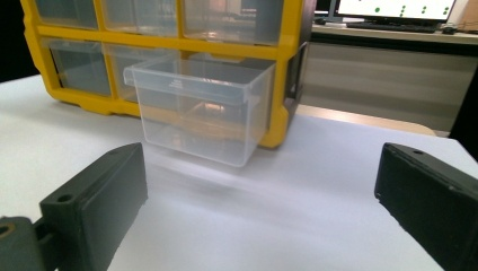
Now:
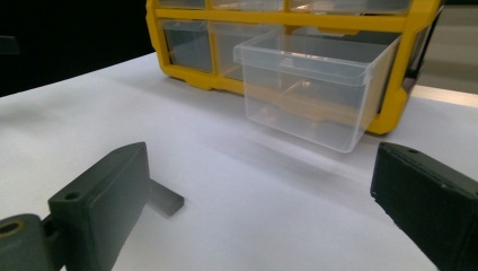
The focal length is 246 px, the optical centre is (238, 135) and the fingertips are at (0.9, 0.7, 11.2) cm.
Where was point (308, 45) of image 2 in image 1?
[206, 70]
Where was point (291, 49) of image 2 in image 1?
[188, 72]
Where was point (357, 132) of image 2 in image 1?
[248, 147]
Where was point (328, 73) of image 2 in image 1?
[213, 94]
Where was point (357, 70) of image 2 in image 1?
[237, 90]
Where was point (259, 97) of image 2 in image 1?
[159, 119]
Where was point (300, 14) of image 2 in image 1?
[194, 40]
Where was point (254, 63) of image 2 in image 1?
[147, 85]
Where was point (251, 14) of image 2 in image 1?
[147, 38]
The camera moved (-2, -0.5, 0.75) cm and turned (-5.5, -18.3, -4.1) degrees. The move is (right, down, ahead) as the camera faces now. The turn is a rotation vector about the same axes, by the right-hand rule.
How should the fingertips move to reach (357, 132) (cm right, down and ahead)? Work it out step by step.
Match in image 1: (248, 147)
Lens distortion: small
Without the rotation = (248, 147) rotated by (5.5, 18.3, 4.1) degrees = (330, 127)
Shift in x = 330 - 357 = -27 px
Pixels from centre = 330 - 238 = 92 px
Depth = (focal length * move right - pixels from centre * move ahead) / shift = (246 * (-2) - 92 * 0.75) / (-27) = (-492 - 69) / (-27) = -561 / (-27) = 20.8 cm
Right of the camera = (x - centre x) * depth / focal length = (357 - 238) * 20.8 / 246 = 10.1 cm
Down from the camera = (y - centre y) * depth / focal length = (132 - 135) * 20.8 / 246 = -0.3 cm
From the fingertips = (right, down, depth) - fingertips = (10.1, -0.3, 20.8) - (0.9, 0.7, 11.2) = (9.2, -1.0, 9.6) cm
Between the fingers? no
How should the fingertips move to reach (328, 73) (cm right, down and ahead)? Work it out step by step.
Match in image 1: (213, 94)
Lens distortion: small
Without the rotation = (213, 94) rotated by (5.5, 18.3, 4.1) degrees = (297, 69)
Shift in x = 297 - 328 = -31 px
Pixels from centre = 297 - 238 = 59 px
Depth = (focal length * move right - pixels from centre * move ahead) / shift = (246 * (-2) - 59 * 0.75) / (-31) = (-492 - 44.25) / (-31) = -536.25 / (-31) = 17.3 cm
Right of the camera = (x - centre x) * depth / focal length = (328 - 238) * 17.3 / 246 = 6.3 cm
Down from the camera = (y - centre y) * depth / focal length = (73 - 135) * 17.3 / 246 = -4.4 cm
From the fingertips = (right, down, depth) - fingertips = (6.3, -4.4, 17.3) - (0.9, 0.7, 11.2) = (5.4, -5.1, 6.1) cm
Between the fingers? no
